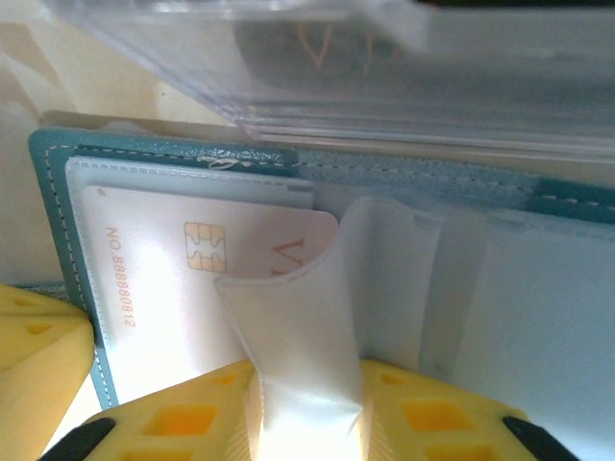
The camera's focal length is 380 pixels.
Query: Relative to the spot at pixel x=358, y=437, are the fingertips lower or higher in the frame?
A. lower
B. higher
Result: B.
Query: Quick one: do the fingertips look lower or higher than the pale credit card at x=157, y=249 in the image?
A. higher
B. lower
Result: B.
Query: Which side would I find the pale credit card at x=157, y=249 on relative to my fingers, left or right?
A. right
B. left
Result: B.
